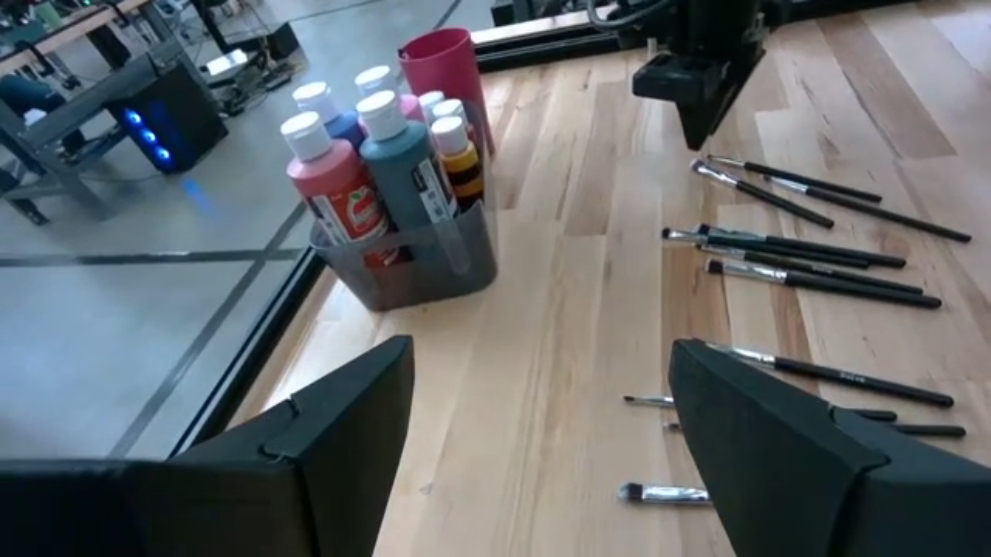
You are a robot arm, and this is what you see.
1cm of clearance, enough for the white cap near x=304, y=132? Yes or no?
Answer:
No
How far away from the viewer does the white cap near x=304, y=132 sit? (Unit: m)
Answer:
0.331
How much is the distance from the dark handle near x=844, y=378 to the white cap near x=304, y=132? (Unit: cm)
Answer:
36.5
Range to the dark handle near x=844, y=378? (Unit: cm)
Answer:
28.5
